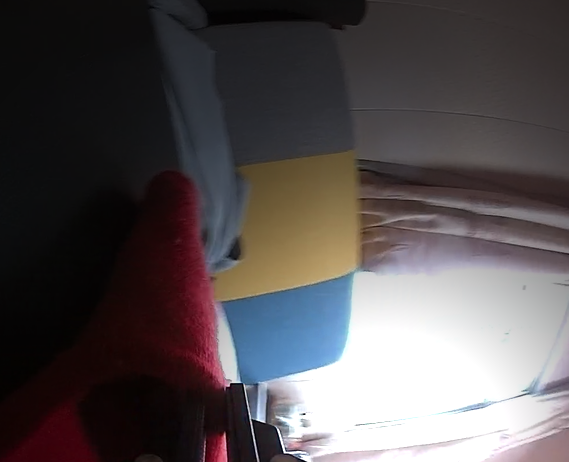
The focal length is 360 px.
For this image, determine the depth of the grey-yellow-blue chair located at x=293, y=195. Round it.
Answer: 95 centimetres
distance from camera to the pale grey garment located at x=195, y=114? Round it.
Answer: 60 centimetres
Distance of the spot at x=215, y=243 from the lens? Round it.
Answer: 72 centimetres
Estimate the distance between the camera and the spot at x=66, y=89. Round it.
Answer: 15 centimetres
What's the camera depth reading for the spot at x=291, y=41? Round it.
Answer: 84 centimetres
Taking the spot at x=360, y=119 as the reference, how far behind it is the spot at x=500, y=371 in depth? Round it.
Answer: 62 centimetres
